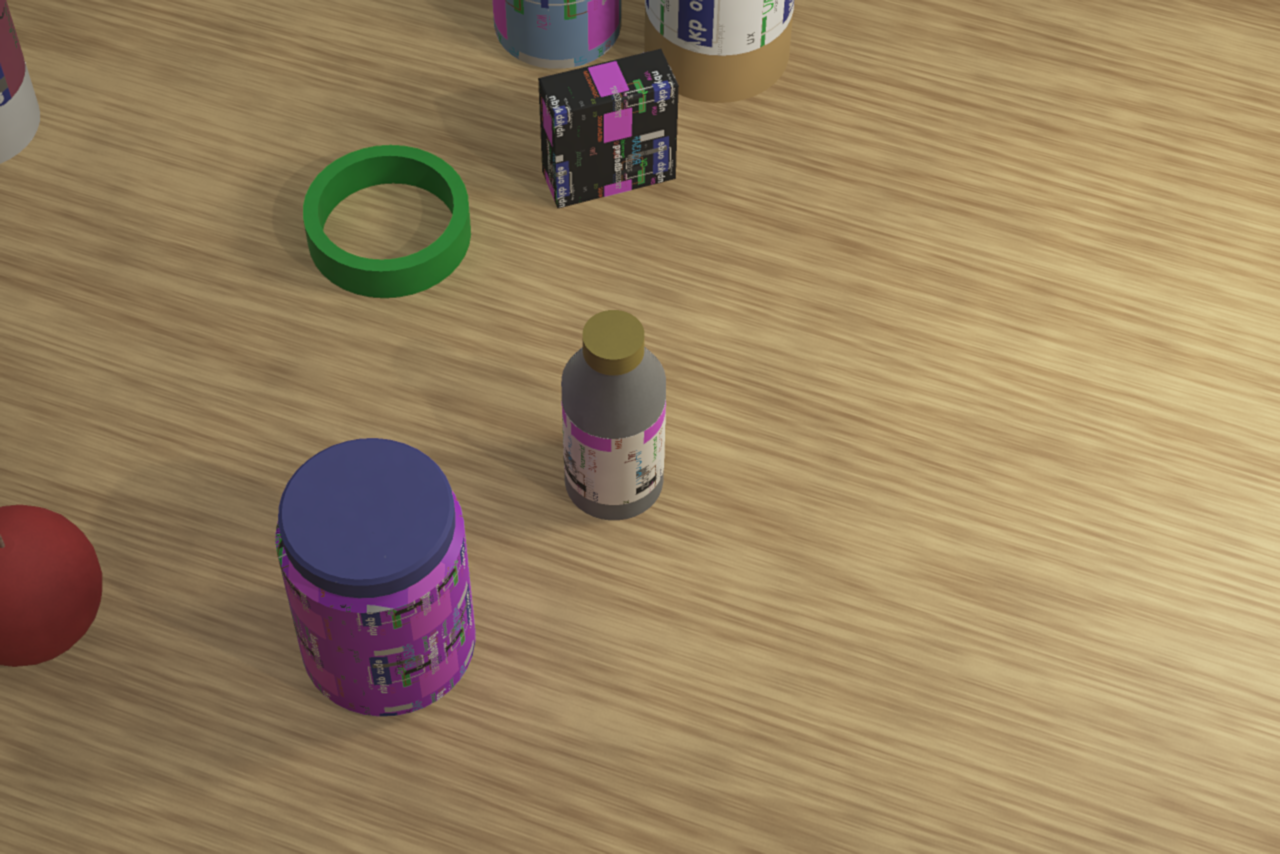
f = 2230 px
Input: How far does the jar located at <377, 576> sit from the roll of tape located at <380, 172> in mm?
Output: 360 mm
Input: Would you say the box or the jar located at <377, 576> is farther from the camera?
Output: the box
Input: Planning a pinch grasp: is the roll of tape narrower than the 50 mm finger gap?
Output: no
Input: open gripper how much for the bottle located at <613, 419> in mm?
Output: 51 mm
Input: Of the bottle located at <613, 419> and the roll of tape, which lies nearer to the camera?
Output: the bottle
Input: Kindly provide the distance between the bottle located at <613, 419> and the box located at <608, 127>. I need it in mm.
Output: 222 mm
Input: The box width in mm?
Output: 79 mm
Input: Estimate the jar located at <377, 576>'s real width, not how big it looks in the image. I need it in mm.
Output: 84 mm
